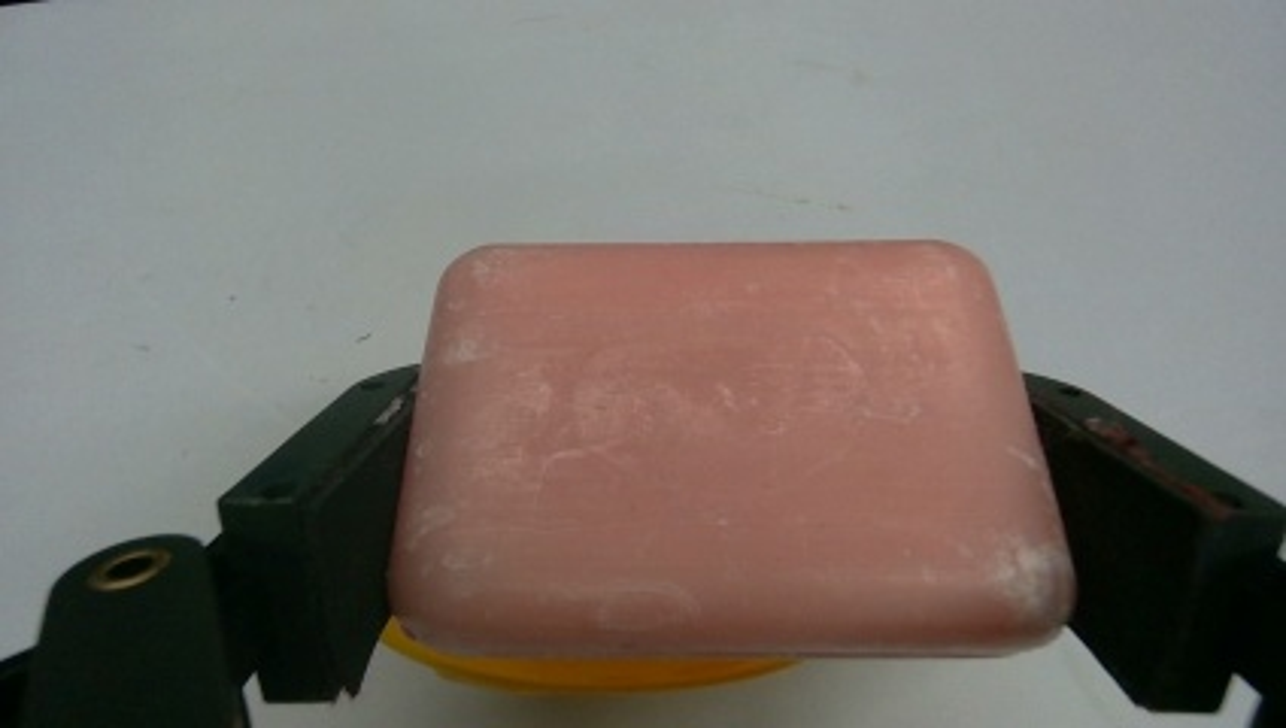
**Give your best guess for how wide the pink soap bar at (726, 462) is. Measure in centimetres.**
4.9 centimetres

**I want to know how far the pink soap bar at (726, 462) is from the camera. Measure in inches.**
2.9 inches

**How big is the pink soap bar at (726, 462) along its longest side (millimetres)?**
72 millimetres

